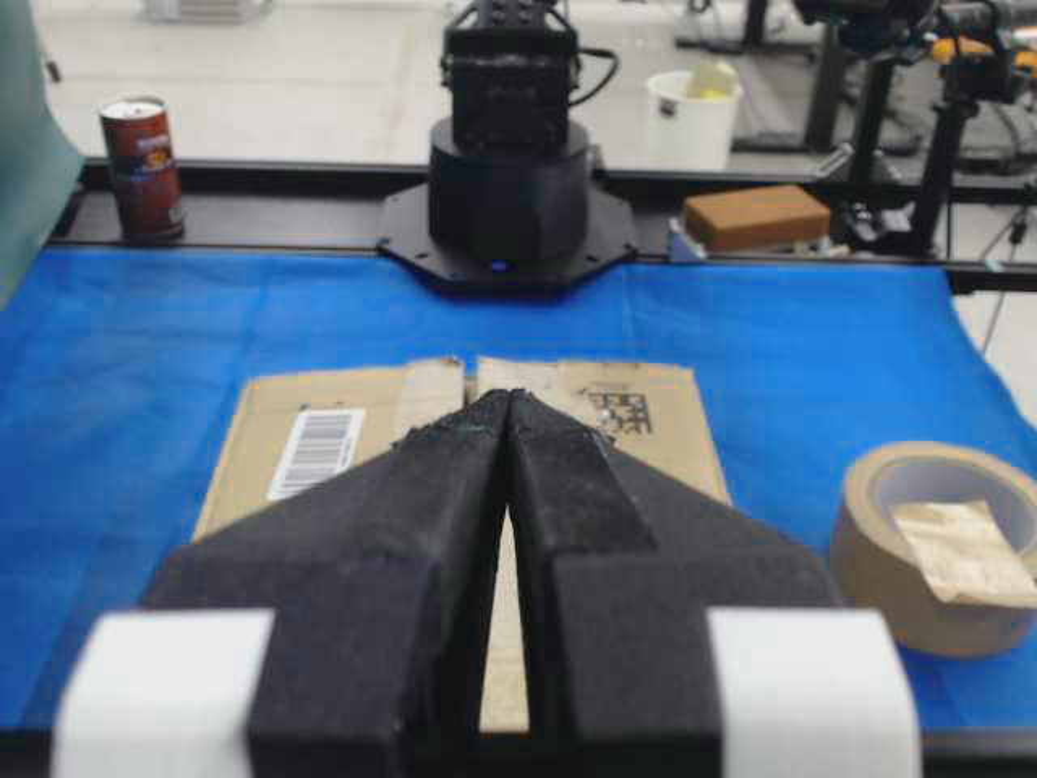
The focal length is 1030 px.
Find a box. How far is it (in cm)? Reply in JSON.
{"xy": [308, 438], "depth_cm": 44.6}
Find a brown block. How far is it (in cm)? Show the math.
Position in the image: (780, 216)
Edges: (686, 226), (828, 211)
Span in pixels = √((828 − 686)² + (226 − 211)²) = 143 px
Real span ≈ 11.9 cm
Distance from the camera = focal length × real span / span in pixels = 1030 × 11.9 / 143 = 85.7 cm
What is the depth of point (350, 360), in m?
0.704
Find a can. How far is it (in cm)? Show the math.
Position in the image: (143, 161)
Edges: (131, 98), (156, 244)
Span in pixels = √((156 − 131)² + (244 − 98)²) = 148 px
Real span ≈ 12.2 cm
Distance from the camera = focal length × real span / span in pixels = 1030 × 12.2 / 148 = 84.9 cm
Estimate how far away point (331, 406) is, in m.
0.465
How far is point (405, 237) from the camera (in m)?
0.823
